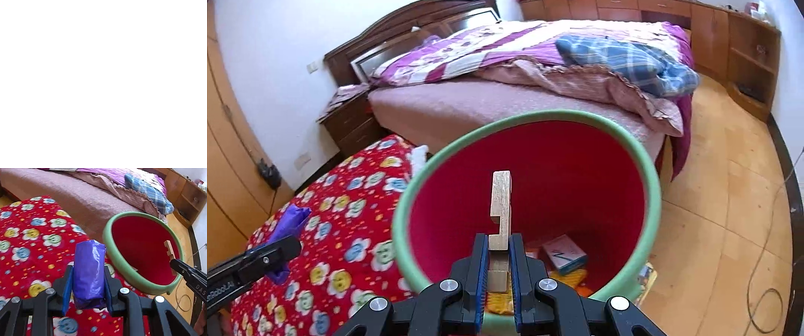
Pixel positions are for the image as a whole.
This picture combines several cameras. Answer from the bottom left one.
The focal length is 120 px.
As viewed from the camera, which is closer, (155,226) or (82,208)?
(155,226)

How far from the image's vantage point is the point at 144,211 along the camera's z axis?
607 mm

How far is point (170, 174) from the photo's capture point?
1869 millimetres

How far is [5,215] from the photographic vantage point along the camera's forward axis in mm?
230

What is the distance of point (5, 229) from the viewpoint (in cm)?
20.7

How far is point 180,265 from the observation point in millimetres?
184

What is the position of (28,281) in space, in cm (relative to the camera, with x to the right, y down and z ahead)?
(-12.3, 5.4, 16.4)

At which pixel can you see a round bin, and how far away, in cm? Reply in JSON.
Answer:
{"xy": [109, 246], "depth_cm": 22.9}

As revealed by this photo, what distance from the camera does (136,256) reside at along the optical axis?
45.2 centimetres

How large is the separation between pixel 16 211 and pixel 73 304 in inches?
11.38

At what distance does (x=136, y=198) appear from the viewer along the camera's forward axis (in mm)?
585

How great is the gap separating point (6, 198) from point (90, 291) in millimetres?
1738

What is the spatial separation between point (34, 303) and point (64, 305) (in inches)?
0.87

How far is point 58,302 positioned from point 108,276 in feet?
0.159

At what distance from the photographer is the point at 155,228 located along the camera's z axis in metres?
0.355

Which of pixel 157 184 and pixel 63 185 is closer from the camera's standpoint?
pixel 63 185

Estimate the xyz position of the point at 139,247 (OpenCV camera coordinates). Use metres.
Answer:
(0.132, -0.016, 0.415)

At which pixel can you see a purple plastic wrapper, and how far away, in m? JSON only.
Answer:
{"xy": [89, 274], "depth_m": 0.101}

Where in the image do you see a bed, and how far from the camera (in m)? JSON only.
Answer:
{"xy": [82, 188], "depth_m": 0.647}

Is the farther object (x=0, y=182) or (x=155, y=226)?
(x=0, y=182)
